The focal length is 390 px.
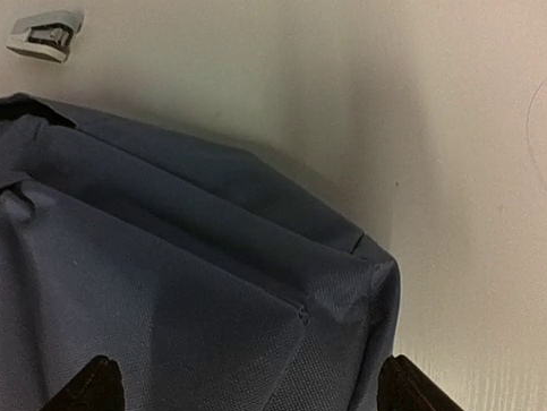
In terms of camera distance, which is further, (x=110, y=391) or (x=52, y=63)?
(x=52, y=63)

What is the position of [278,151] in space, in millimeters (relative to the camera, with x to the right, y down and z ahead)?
(3, -36, 259)

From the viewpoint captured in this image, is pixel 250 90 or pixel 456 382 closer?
pixel 456 382

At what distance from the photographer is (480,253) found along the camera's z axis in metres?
0.21

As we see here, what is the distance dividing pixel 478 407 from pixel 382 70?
0.23 m

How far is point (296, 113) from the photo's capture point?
0.26 meters

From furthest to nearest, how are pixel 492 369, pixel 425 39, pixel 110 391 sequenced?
pixel 425 39
pixel 492 369
pixel 110 391

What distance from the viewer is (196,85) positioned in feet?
0.94

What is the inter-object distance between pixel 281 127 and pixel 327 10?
0.10m

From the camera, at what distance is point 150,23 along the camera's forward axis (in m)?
0.31

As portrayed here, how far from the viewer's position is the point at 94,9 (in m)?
0.34

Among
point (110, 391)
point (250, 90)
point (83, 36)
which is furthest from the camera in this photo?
point (83, 36)

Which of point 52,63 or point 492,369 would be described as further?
point 52,63

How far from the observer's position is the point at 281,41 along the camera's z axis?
26.7 cm

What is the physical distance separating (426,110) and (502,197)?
0.07 m

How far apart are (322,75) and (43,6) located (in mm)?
368

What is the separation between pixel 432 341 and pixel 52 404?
210mm

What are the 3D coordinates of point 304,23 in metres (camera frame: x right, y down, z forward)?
(0.023, -0.133, 0.264)

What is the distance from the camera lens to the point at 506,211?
21.0 centimetres

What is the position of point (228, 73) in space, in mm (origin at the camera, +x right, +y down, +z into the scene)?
(-34, -99, 278)

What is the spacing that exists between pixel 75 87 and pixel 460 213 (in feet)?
1.13

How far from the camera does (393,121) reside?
0.24 metres

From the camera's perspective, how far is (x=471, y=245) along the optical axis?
0.706ft
